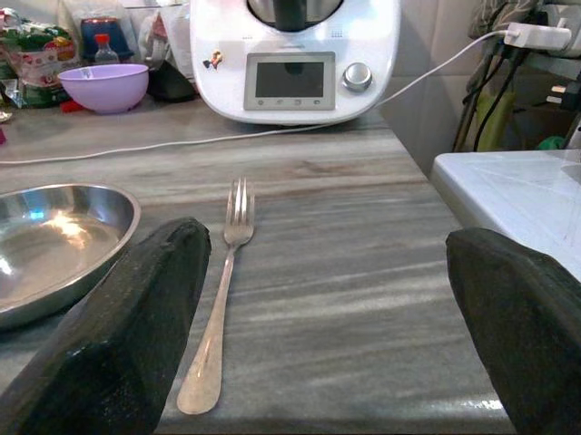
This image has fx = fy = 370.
In this picture, how far from the camera is the point at column 201, row 184? Answer: 0.372m
Is the fork at pixel column 218, row 308 set back farther from the camera than the point at column 546, row 410? Answer: yes
How much distance separates the camera from the point at column 428, row 45? Answer: 0.732m
How long would a straight line from the fork at pixel column 218, row 308 to the point at column 128, row 13 be? Answer: 0.676m
Which is closer to where the photo was taken from, the point at column 307, row 118 or the point at column 182, row 294? Answer: the point at column 182, row 294
How far is the point at column 128, row 13 from me, looking through this camera? Answer: 0.680m
Under 1.4m from the camera, the point at column 18, row 90? Answer: yes
